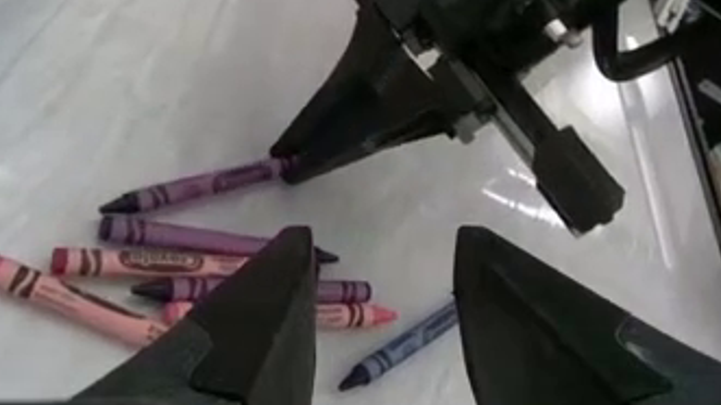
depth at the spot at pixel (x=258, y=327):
7.4cm
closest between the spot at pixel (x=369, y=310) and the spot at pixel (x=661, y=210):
The spot at pixel (x=369, y=310)
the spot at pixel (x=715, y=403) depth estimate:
6.0cm
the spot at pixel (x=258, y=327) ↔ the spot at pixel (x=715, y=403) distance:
4.2cm
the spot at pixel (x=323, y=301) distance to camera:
26.4cm
